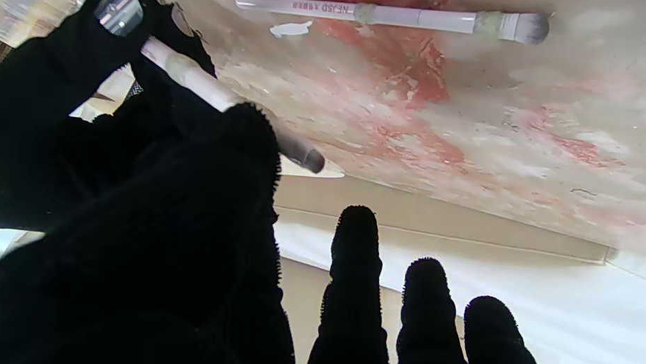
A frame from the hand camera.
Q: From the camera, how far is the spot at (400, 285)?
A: ~49.9 centimeters
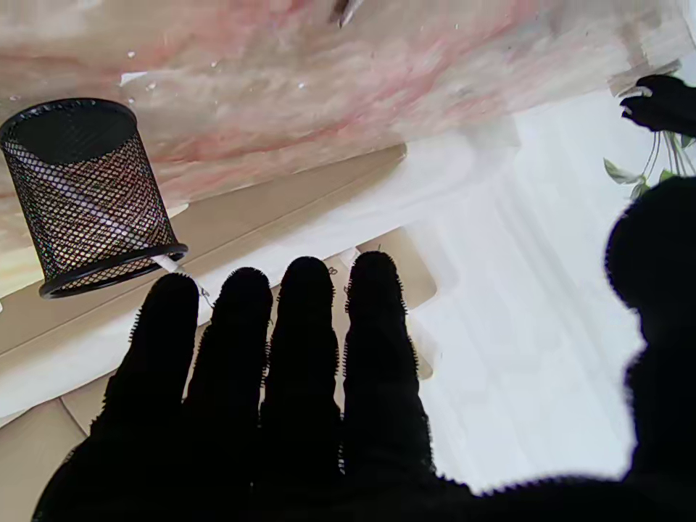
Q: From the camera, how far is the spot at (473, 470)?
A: ~60.0 centimeters
